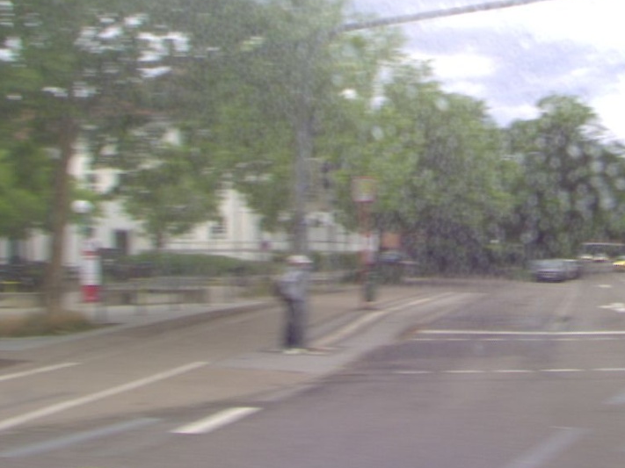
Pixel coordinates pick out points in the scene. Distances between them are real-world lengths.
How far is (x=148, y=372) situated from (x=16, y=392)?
6.59 ft

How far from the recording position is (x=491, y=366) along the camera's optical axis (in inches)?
497

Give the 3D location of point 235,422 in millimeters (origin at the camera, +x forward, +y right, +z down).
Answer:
(8650, -737, 1791)

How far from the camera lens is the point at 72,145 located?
17.8m

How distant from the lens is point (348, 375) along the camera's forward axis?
41.7 feet

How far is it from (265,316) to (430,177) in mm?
19968

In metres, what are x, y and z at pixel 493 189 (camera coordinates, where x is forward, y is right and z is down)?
(44.15, 9.45, -2.25)

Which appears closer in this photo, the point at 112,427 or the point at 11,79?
the point at 112,427

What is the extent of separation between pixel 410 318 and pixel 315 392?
9280 mm

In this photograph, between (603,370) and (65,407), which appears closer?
(65,407)

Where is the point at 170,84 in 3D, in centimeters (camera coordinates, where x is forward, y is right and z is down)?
(2013, -308, -319)

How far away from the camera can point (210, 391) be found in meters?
11.2

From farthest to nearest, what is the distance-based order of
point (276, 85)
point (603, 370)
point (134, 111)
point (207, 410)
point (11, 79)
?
point (134, 111), point (276, 85), point (11, 79), point (603, 370), point (207, 410)

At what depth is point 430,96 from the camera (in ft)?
129

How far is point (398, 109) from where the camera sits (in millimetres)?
39694

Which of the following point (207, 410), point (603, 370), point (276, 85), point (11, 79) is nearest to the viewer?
point (207, 410)

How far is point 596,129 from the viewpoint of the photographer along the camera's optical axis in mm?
76968

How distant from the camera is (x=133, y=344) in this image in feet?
50.6

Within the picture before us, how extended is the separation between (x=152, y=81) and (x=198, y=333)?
675cm

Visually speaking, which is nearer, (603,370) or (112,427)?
(112,427)

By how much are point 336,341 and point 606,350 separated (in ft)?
17.1

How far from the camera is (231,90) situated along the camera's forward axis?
1991 centimetres

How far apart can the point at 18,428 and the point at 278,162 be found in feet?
61.0
